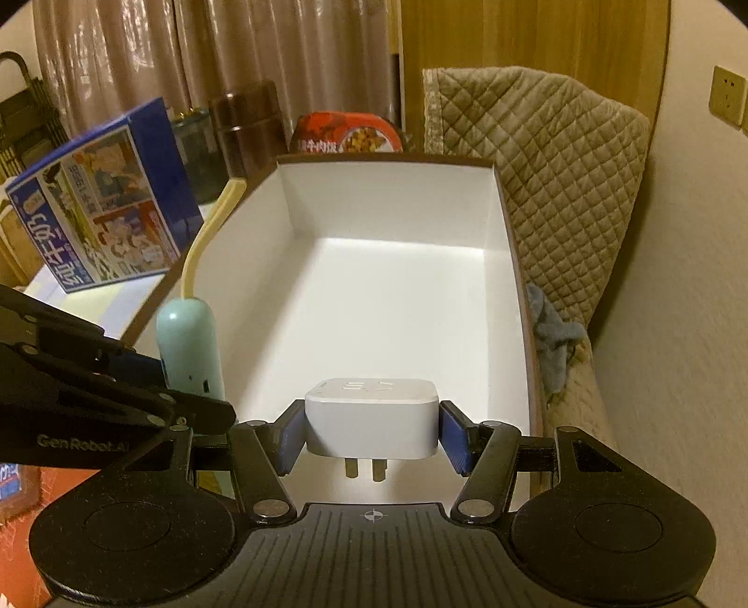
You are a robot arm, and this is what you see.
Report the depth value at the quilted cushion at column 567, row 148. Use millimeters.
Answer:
463 mm or so.
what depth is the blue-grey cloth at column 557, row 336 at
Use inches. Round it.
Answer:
Estimated at 23 in.
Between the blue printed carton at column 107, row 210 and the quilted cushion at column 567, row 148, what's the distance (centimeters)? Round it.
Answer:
Just about 69 cm.
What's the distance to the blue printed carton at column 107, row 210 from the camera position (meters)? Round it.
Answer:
It's about 0.33 m away.
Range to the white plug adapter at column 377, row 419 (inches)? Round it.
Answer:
About 5 in from the camera.
